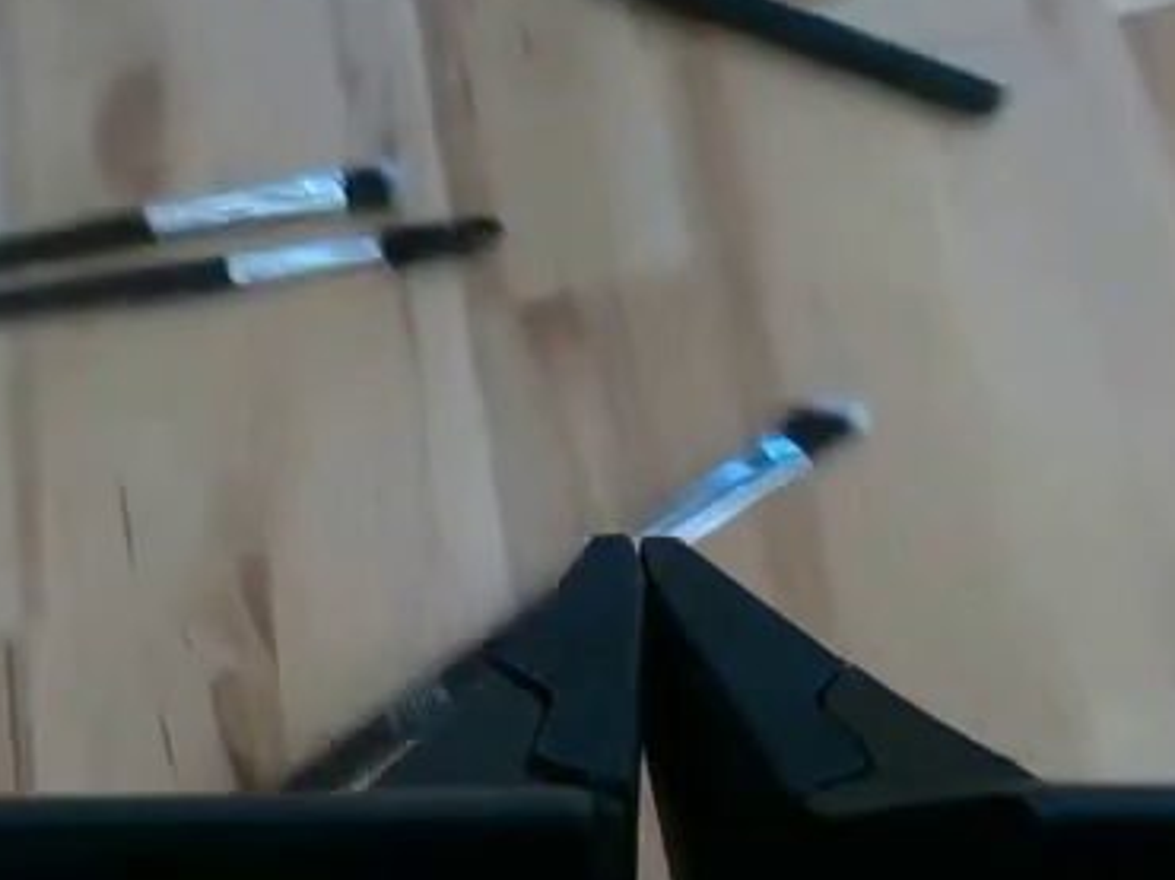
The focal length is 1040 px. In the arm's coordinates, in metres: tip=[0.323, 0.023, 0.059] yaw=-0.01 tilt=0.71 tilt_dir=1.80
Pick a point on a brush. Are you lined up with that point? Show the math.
Brush: pixel (751, 481)
Spot straight below the gripper: (698, 642)
Offset right in the picture ≈ 0.010 m
Offset up in the picture ≈ 0.027 m
Picture right, in the arm's axes = (cos(yaw), sin(yaw)) = (cos(-0.01), sin(-0.01)) = (1.000, -0.010)
Picture up, in the arm's axes = (-sin(yaw), cos(yaw)) = (0.010, 1.000)
Move = offset right × picture right + offset up × picture up = 0.010 × (1.000, -0.010) + 0.027 × (0.010, 1.000) = (0.010, 0.027) m
New position = tip + move = (0.323, 0.023) + (0.010, 0.027) = (0.333, 0.050) m
Distance to move = √(0.010² + 0.027²) = 0.029 m
Lined up (within 0.02 m)? 0.029 ≥ 0.02, so no
